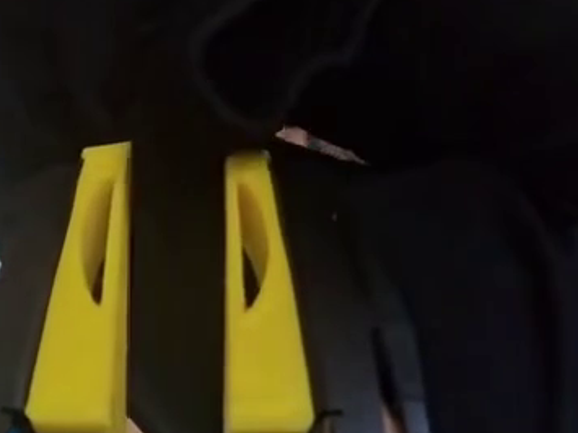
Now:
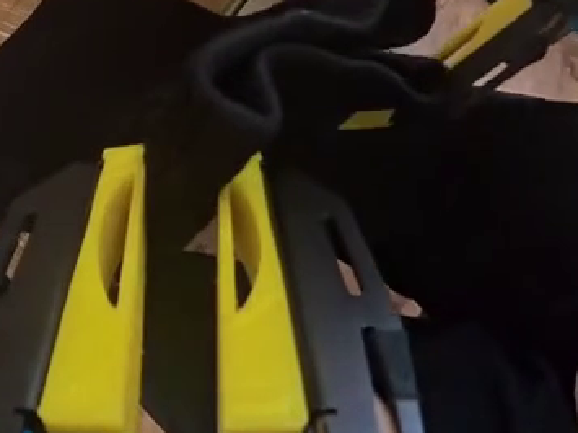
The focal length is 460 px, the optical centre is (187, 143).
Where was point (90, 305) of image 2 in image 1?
moved
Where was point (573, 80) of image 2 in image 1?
hidden
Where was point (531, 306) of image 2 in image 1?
[551, 140]
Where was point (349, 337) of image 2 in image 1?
on the gripper
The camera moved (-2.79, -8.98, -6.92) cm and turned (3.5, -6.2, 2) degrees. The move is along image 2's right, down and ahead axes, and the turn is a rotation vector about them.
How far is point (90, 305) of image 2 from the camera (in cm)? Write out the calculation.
Same point in image 1: it moved, so can't triangulate
Depth by eye ≈ 7.8 cm
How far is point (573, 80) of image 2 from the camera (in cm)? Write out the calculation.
Same point in image 1: hidden, so can't triangulate
Depth by eye ≈ 78.3 cm
